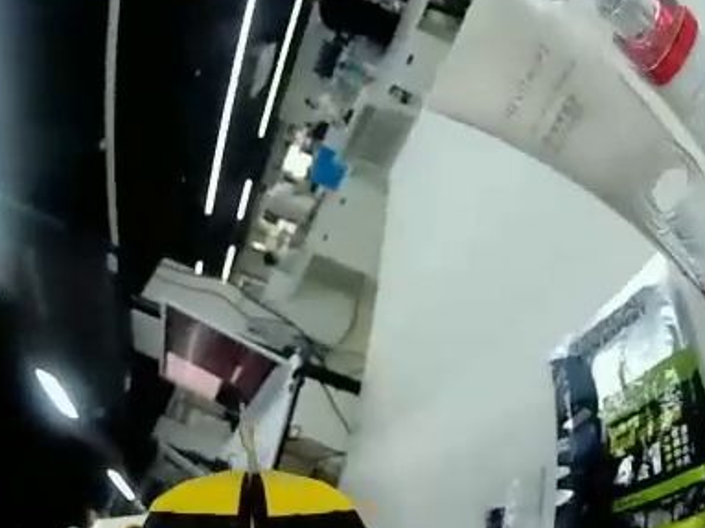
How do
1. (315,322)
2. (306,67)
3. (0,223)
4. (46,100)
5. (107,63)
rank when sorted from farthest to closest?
(306,67), (315,322), (107,63), (46,100), (0,223)

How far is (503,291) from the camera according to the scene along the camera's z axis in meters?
0.38

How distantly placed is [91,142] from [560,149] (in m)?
3.47

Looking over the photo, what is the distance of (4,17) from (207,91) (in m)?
2.82

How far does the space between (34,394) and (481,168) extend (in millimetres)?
3825

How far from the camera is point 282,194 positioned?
4.51 m

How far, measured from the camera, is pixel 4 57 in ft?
4.86

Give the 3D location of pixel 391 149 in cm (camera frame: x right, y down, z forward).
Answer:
(22.8, -61.3, 206.0)

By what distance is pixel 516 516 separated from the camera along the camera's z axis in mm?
218

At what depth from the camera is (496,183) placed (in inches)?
19.11

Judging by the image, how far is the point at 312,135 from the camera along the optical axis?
196.50 inches

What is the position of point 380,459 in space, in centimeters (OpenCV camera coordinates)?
(4.7, 25.2, 47.1)

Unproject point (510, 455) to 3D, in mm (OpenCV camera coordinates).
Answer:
(132, 141, 262)

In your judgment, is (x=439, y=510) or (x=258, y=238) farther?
(x=258, y=238)

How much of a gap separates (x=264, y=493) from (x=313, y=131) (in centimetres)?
524.2

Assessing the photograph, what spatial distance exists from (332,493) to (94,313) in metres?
0.65

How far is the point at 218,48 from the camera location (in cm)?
382.5

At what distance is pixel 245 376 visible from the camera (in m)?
0.70

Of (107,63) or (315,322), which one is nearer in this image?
(107,63)

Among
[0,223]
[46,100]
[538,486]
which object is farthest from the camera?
[46,100]

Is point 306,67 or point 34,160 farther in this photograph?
point 306,67

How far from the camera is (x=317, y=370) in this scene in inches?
32.12

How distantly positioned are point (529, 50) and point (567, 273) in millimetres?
230
